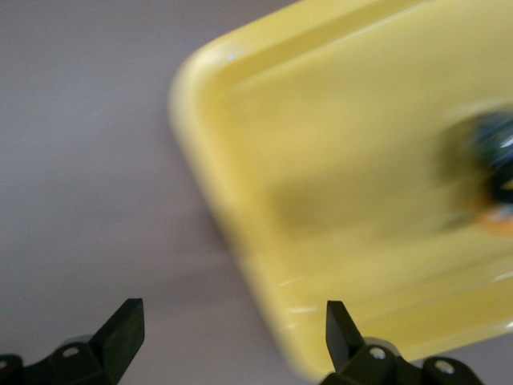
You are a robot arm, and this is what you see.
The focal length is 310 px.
Someone wants to drag the yellow tray at (321, 160) to the blurred button at (492, 169). Do they drag it right or left in the picture?
1: right
2: left
Answer: 1: right
Which vertical direction in the image should the gripper move in to avoid contact with the blurred button at (492, 169)?
1: down
2: up
Answer: 1: down
